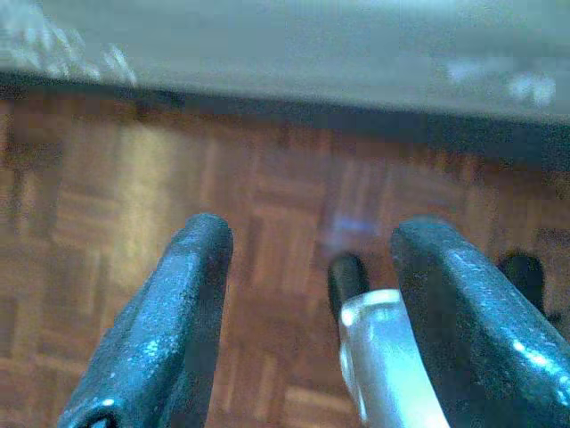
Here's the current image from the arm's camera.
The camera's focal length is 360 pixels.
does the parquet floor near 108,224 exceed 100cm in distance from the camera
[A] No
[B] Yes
A

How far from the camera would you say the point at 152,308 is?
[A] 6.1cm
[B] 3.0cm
A

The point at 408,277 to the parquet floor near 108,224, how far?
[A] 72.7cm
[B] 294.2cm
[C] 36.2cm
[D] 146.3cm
A

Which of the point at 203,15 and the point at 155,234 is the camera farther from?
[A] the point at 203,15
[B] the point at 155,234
B

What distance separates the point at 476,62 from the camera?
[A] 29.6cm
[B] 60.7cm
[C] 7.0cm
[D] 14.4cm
A

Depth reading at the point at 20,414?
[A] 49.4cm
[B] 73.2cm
B

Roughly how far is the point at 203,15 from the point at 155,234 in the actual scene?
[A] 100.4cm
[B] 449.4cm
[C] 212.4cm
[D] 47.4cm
D

